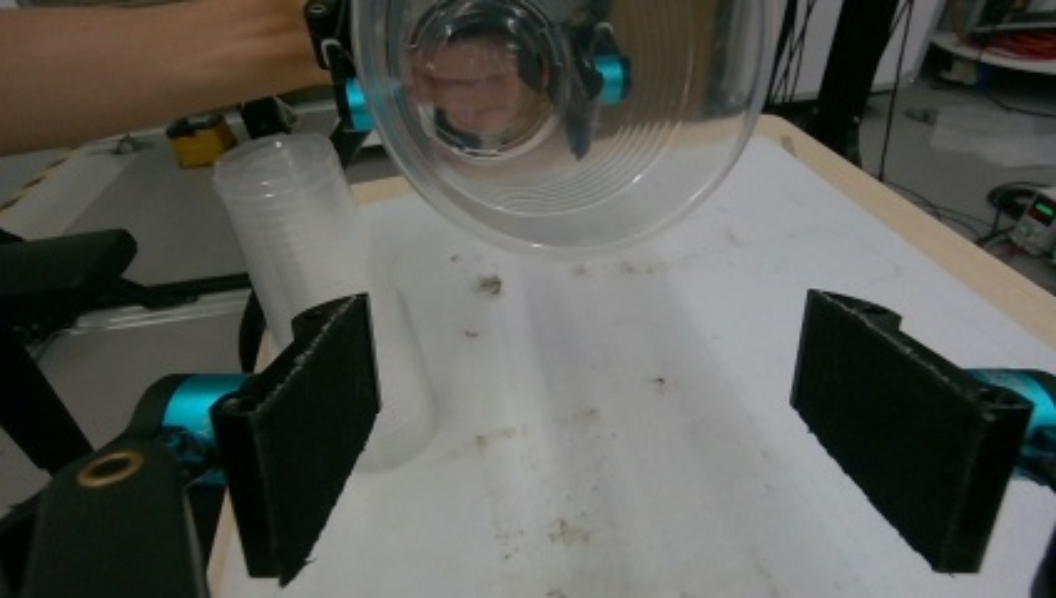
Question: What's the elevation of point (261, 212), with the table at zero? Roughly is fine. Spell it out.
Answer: seventeen centimetres

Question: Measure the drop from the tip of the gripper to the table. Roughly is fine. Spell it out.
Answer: nineteen centimetres

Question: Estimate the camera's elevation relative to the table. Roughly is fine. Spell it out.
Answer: twenty-seven centimetres

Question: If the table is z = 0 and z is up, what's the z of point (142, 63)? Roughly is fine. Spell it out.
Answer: twenty centimetres

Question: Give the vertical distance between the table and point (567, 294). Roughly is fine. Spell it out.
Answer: zero centimetres

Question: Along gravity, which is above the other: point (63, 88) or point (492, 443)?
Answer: point (63, 88)

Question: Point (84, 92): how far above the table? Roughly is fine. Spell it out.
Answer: nineteen centimetres

